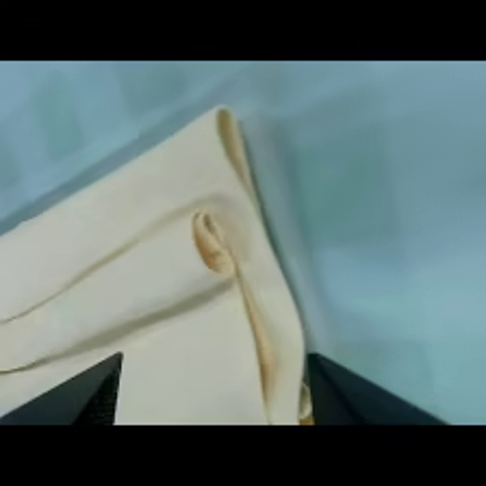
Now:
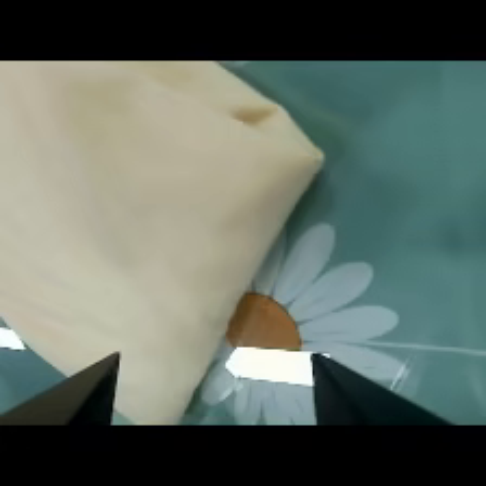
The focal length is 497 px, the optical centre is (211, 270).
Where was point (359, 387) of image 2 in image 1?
on the gripper
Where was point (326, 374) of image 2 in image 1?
on the gripper
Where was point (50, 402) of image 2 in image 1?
on the gripper
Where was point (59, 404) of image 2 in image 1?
on the gripper
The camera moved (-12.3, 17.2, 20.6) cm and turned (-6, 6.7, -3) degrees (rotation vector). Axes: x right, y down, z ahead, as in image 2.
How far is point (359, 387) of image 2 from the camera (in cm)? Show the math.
In image 1: it moves with the camera, so can't triangulate
Estimated depth ≈ 15.8 cm
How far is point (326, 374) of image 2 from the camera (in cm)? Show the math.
In image 1: it moves with the camera, so can't triangulate
Estimated depth ≈ 17.6 cm
